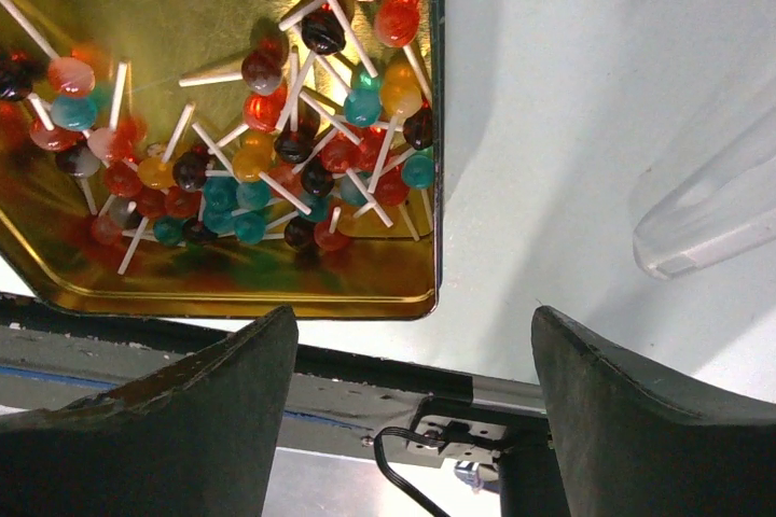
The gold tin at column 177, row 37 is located 129 millimetres from the end effector's fingertips.
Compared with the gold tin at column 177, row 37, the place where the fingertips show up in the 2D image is lower.
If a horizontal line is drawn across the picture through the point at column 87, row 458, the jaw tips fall above it.
